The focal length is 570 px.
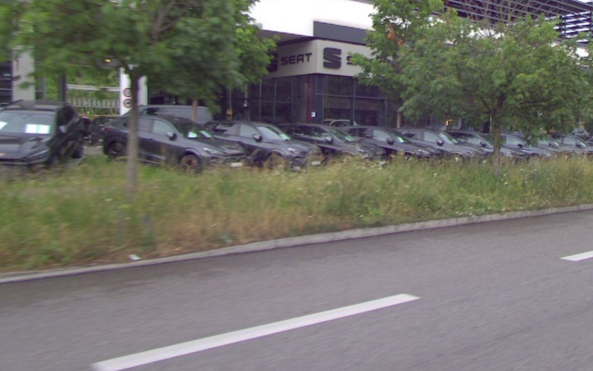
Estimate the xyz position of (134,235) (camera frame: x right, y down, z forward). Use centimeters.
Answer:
(-218, 64, 811)

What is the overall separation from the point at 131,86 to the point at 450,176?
6.83 meters

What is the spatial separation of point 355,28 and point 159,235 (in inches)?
1069

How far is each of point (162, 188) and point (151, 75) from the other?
191 centimetres

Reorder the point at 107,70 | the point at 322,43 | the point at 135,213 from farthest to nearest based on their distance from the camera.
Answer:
the point at 322,43, the point at 107,70, the point at 135,213

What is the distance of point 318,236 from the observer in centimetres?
918

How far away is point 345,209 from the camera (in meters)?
10.1

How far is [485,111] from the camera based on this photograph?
47.1 feet

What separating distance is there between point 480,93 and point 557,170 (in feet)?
11.9

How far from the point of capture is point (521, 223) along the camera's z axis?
1095 centimetres

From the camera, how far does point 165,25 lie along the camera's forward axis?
408 inches

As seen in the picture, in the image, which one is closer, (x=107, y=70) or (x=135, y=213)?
(x=135, y=213)

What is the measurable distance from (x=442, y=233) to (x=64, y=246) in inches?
231

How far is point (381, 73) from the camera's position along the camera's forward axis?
81.1ft

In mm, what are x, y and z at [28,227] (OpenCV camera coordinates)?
(-3322, 485, 7618)

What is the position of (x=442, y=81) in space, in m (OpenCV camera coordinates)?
(3.38, -2.29, 12.70)

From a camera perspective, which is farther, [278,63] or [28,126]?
[278,63]

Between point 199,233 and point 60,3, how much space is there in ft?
12.3

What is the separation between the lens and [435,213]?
1086cm

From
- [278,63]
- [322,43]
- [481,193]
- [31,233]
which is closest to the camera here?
[31,233]

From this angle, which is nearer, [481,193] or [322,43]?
[481,193]

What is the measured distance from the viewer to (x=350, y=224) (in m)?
9.73

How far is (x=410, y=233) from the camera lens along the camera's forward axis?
9.92 meters
